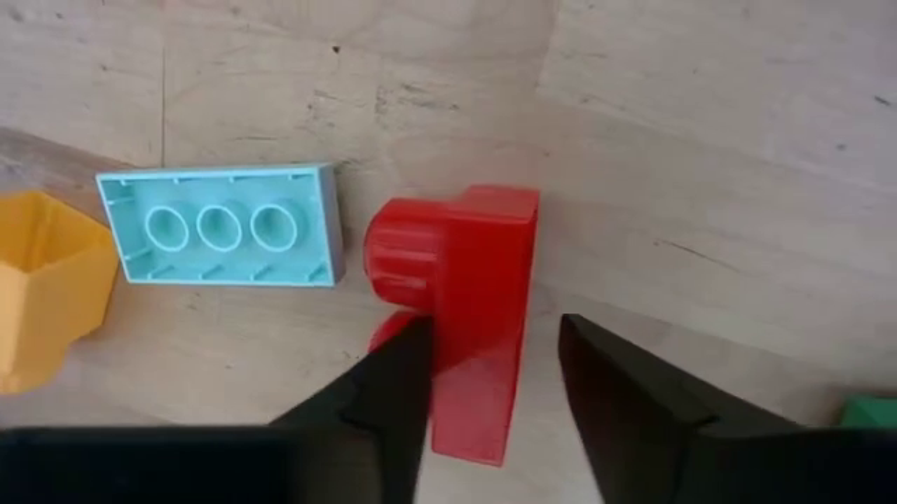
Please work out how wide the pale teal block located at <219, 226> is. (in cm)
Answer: 3.1 cm
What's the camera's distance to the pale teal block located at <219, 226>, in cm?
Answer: Depth: 11.9 cm.
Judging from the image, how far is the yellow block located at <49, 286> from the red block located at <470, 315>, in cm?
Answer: roughly 11.4 cm
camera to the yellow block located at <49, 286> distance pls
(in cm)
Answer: Close to 11.9 cm.
